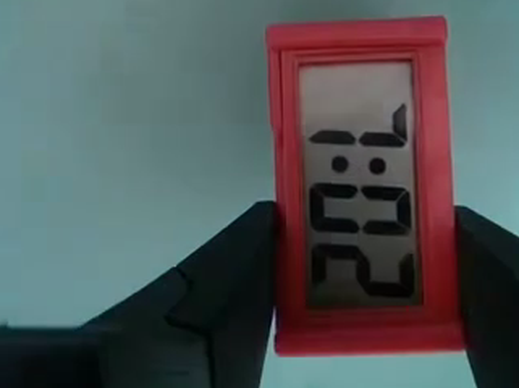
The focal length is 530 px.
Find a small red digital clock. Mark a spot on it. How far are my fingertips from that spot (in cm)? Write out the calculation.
Where the fingertips would meet: at (358, 228), depth ≈ 11.0 cm
Small red digital clock: at (367, 301), depth ≈ 9.5 cm
Forward = object depth − fingertip depth = 9.5 − 11.0 = -1.5 cm
Right of the fingertips ≈ 0.0 cm
Down from the fingertips ≈ 1.1 cm
Total distance = √(forward² + right² + down²) = √((-1.5)² + 0.0² + 1.1²) = 1.9 cm
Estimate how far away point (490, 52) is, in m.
0.123
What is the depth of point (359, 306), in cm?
9.5
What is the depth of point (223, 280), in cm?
7.1
